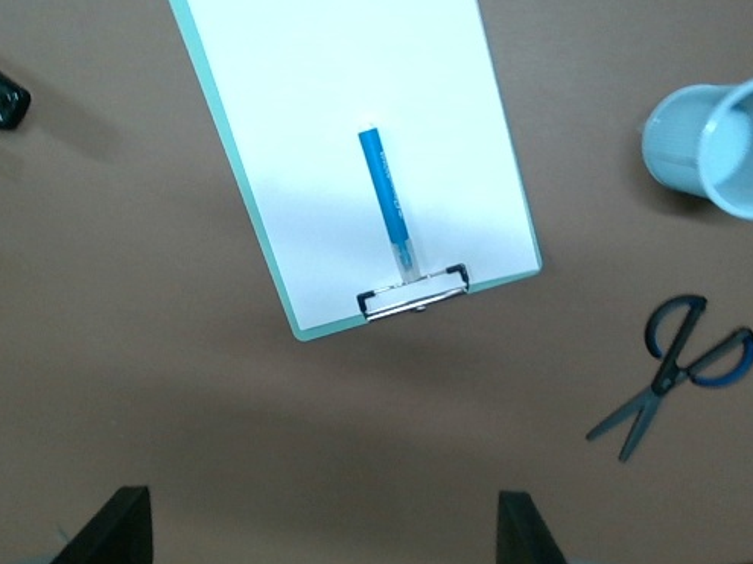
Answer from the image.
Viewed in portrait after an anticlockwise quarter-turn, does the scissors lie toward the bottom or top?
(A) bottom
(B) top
(B)

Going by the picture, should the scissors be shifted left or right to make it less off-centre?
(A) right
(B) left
(B)

